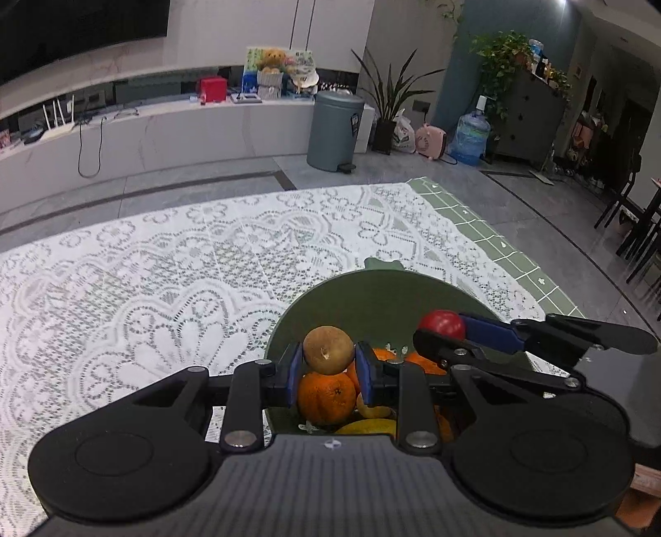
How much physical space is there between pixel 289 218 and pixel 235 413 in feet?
1.238

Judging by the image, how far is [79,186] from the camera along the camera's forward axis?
1127 mm

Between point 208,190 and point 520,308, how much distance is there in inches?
50.61

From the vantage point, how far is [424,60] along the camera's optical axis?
1769 millimetres

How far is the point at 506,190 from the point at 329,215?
6.806 ft

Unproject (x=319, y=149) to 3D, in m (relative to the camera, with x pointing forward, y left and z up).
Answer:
(1.517, 0.066, 0.658)

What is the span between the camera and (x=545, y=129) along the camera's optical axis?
7.964 ft

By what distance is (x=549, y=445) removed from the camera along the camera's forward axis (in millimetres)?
47

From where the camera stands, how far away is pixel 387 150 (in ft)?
6.321

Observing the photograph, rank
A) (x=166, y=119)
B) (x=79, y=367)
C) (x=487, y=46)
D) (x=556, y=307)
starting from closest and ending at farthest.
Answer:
1. (x=79, y=367)
2. (x=556, y=307)
3. (x=166, y=119)
4. (x=487, y=46)

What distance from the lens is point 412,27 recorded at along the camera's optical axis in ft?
5.083

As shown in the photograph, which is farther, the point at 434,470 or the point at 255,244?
the point at 255,244

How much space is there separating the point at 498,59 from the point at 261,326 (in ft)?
8.981

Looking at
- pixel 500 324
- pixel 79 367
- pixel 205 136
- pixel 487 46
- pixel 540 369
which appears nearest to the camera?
pixel 500 324

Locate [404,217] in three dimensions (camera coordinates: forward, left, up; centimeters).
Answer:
(48.5, -11.8, 9.4)

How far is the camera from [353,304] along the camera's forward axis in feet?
0.816

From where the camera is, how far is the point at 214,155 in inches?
56.89

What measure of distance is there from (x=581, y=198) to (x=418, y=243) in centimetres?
364.0

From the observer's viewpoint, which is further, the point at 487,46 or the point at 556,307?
the point at 487,46

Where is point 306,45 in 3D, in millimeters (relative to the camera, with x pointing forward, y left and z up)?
(1439, 150, 1352)

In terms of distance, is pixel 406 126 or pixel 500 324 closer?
pixel 500 324

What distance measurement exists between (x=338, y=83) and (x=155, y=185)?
1.276 metres

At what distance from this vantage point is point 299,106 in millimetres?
1463
